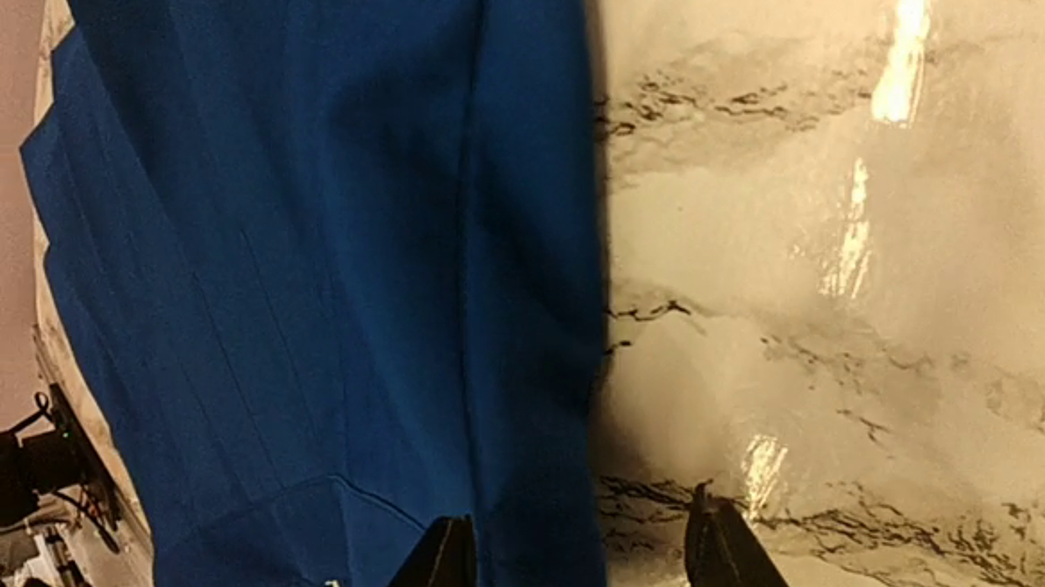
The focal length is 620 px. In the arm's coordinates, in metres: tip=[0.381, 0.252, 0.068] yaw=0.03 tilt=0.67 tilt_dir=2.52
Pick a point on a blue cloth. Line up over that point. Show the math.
Blue cloth: pixel (351, 199)
Going straight down, the gripper lands at: (681, 436)
Error right in the image ≈ -0.073 m
Error up in the image ≈ 0.057 m
Image right, in the arm's axes = (cos(yaw), sin(yaw)) = (cos(0.03), sin(0.03)) = (1.000, 0.030)
Image up, in the arm's axes = (-sin(yaw), cos(yaw)) = (-0.030, 1.000)
Move = error right × image right + error up × image up = -0.073 × (1.000, 0.030) + 0.057 × (-0.030, 1.000) = (-0.075, 0.055) m
Goal = tip + move = (0.381, 0.252) + (-0.075, 0.055) = (0.306, 0.307) m
Distance to move = √((-0.075)² + 0.055²) = 0.093 m
Already lined up (within 0.02 m)? 0.093 ≥ 0.02, so no
